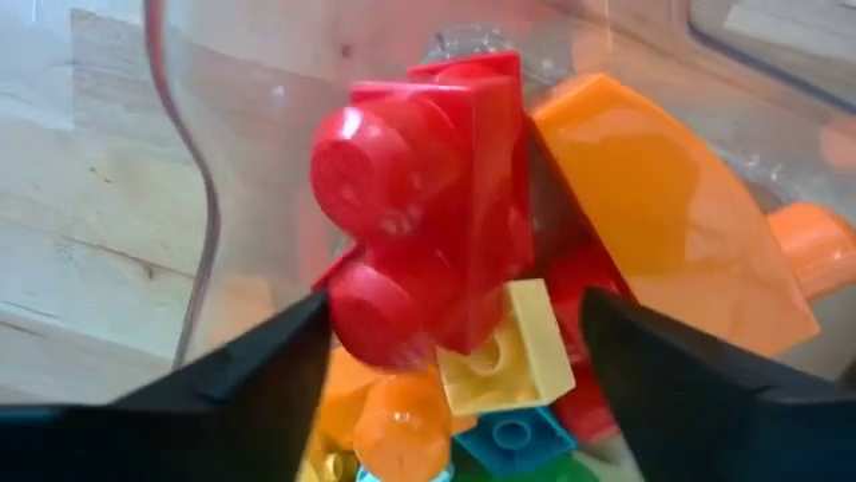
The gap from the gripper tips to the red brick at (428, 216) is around 3.1 centimeters.
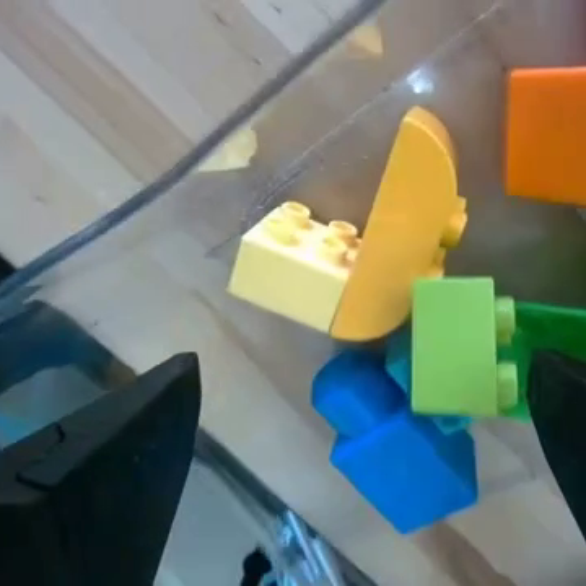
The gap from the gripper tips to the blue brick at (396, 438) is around 6.2 centimeters.
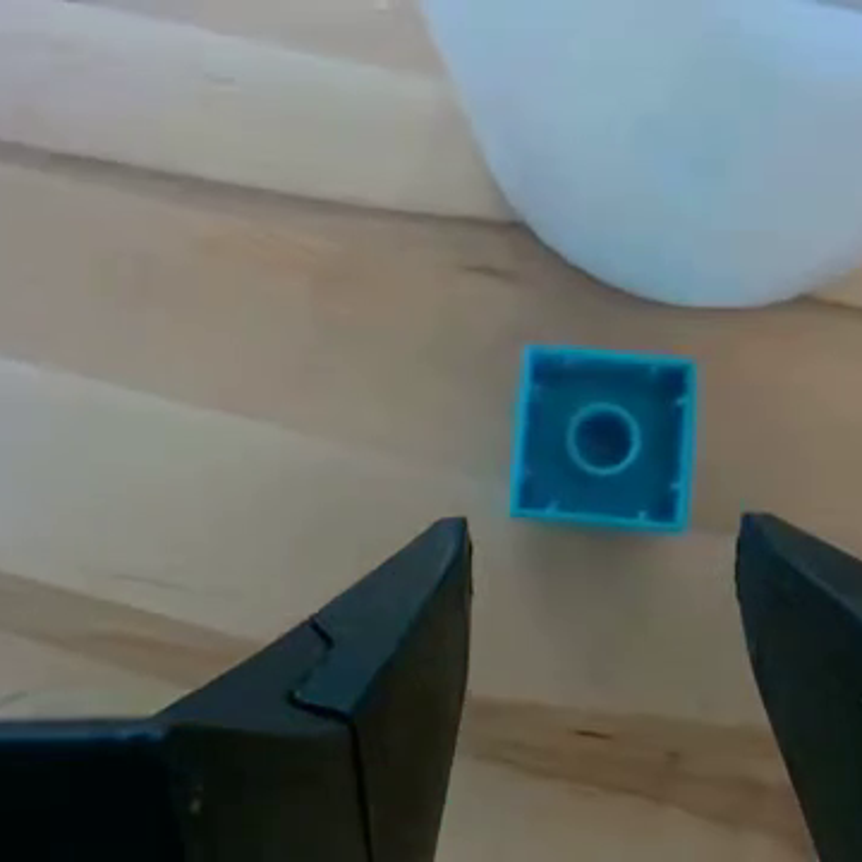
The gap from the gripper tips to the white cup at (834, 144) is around 5.9 centimeters.
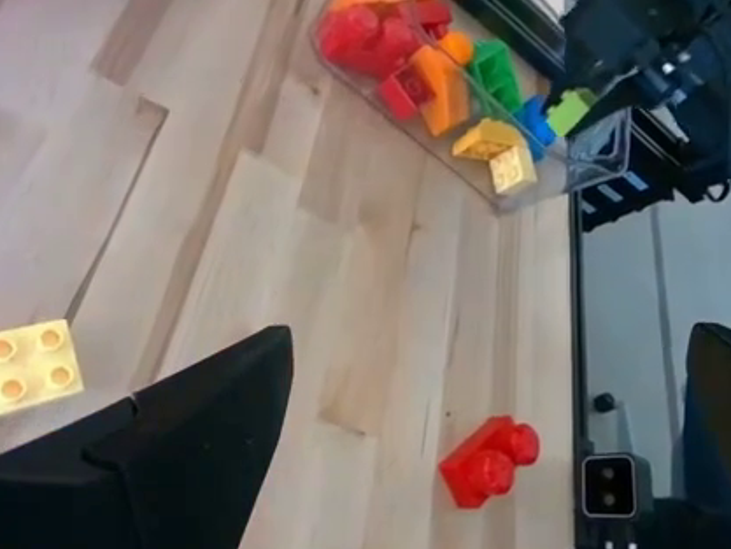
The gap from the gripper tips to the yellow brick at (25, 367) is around 21.2 centimeters.
